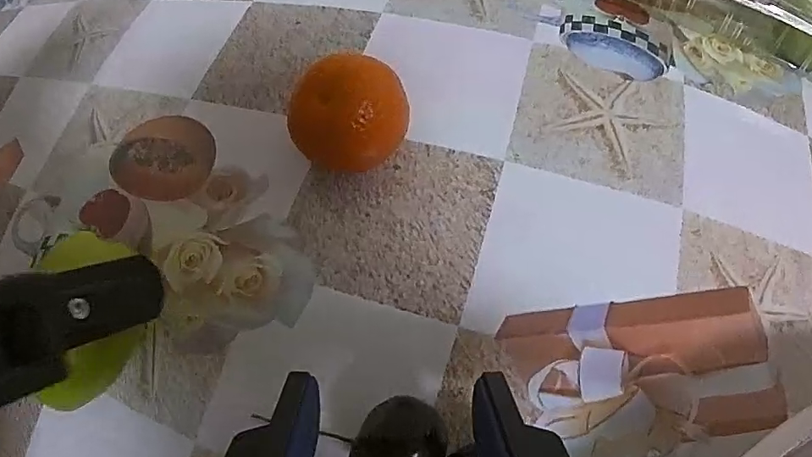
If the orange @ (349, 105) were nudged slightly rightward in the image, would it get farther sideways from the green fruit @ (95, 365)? yes
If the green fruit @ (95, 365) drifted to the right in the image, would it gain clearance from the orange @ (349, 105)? no
